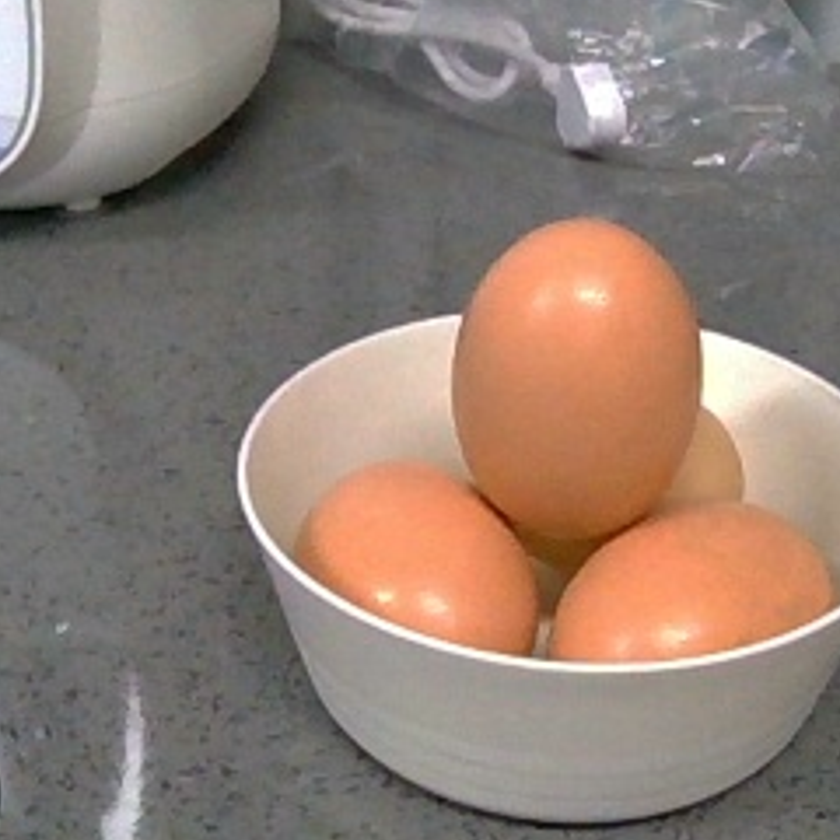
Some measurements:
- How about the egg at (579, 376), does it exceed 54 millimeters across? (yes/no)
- No.
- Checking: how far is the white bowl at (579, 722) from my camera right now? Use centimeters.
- 21.4 centimeters.
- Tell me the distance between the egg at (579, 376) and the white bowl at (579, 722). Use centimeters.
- 5.6 centimeters.
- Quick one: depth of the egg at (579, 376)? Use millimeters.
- 229 millimeters.
